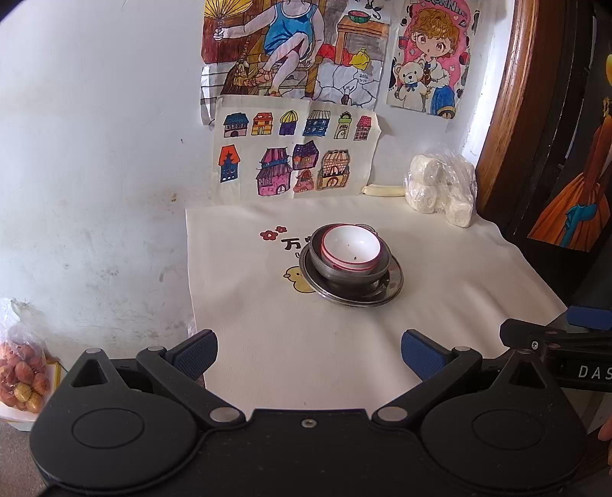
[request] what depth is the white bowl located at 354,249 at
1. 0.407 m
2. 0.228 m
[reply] 1.
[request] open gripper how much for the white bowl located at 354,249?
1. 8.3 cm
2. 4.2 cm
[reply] 1.
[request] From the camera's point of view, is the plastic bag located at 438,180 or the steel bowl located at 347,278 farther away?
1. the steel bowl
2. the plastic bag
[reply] 2.
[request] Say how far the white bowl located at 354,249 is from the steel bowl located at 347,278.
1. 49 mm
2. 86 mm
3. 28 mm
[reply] 1.
